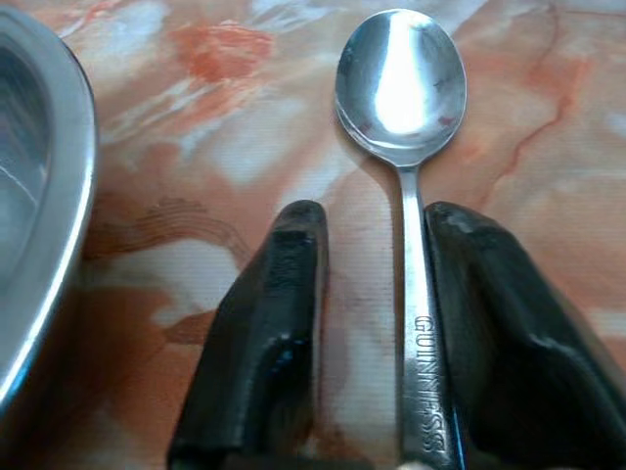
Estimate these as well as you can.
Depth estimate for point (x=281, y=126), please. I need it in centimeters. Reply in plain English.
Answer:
The estimated depth of point (x=281, y=126) from the camera is 12.8 centimeters.
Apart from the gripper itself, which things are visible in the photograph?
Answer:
A metal spoon, a rounded metal rim and a marbled surface
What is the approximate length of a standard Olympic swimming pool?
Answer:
A standard Olympic swimming pool is 50 metres long.
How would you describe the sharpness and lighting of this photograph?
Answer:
The image is somewhat soft, with a bright glare reflected from shiny metal.
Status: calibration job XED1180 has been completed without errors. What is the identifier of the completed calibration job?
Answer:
The identifier of the completed calibration job is XED1180.
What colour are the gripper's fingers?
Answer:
Black
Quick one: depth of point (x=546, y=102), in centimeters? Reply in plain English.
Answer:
Seen from the camera, point (x=546, y=102) lies at a depth of 12.7 centimeters.
